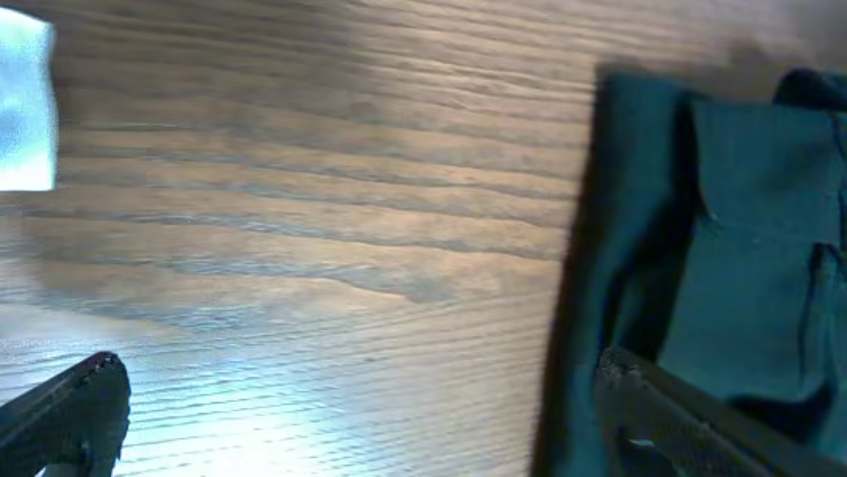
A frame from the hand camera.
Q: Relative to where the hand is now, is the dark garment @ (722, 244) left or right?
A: right
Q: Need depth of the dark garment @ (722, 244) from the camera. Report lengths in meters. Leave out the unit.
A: 0.203
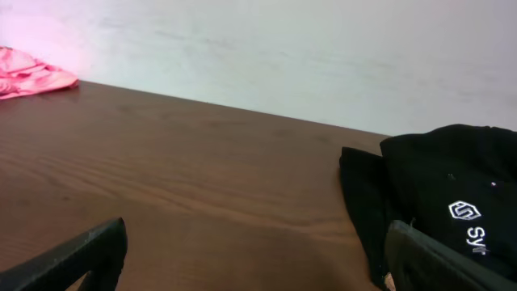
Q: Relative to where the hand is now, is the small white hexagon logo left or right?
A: right
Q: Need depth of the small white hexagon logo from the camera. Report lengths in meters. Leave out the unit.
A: 0.237
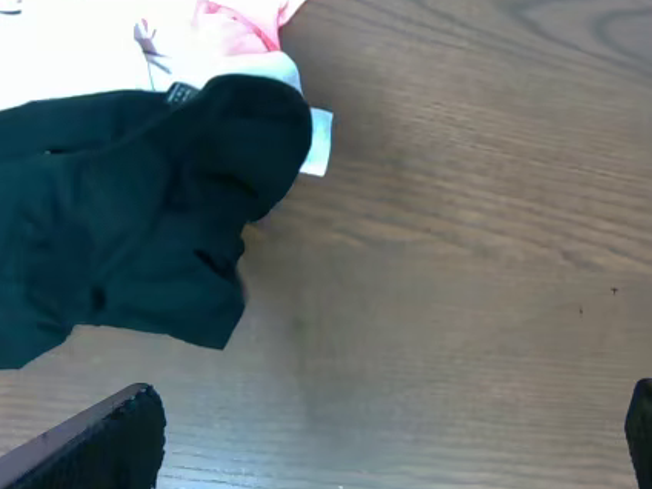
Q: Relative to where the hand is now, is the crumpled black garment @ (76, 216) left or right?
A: left
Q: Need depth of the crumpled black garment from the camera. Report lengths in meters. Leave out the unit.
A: 0.295
